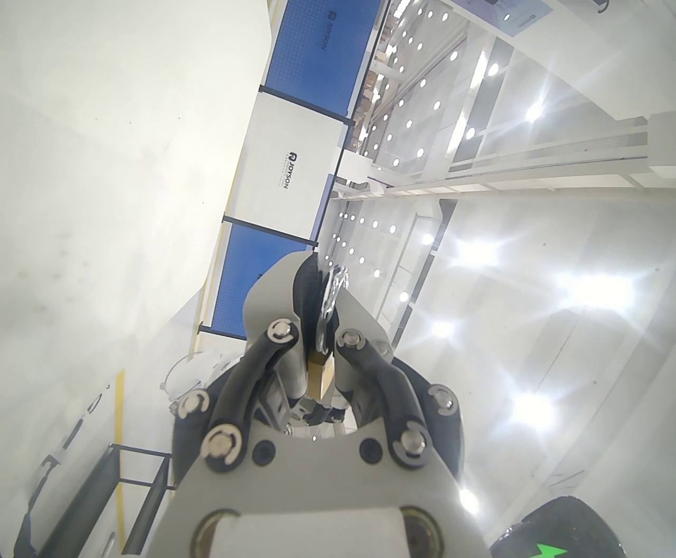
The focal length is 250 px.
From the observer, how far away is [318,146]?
2802mm

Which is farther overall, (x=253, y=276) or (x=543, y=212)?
(x=543, y=212)

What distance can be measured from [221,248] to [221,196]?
2790 millimetres

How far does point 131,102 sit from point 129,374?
2257 millimetres

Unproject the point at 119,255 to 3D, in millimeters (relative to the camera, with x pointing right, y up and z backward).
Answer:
(-210, 23, -246)

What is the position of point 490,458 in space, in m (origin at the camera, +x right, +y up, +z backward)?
(4.419, -4.898, -6.547)

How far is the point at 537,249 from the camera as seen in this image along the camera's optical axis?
6085mm

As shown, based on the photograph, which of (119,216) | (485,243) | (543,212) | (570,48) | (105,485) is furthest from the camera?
(485,243)

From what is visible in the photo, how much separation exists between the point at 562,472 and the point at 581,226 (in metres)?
5.73

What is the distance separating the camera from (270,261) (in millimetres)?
3194

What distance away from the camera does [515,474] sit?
600.8cm

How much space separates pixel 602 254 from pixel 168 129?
773.8cm

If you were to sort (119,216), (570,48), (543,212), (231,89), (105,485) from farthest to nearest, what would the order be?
(543,212)
(570,48)
(105,485)
(231,89)
(119,216)

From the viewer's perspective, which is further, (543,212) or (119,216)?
(543,212)

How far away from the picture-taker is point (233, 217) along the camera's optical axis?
9.980ft

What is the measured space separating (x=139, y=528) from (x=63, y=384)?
195.3cm

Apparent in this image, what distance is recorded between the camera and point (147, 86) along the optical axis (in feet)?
0.68

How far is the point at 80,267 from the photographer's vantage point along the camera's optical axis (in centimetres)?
19.3

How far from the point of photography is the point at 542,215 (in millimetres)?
6044

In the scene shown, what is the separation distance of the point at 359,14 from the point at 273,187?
1.98 meters

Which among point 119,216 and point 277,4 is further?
point 277,4

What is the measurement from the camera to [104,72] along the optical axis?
15.8 centimetres

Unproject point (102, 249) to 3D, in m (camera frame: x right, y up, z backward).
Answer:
(-0.202, 0.026, -0.216)
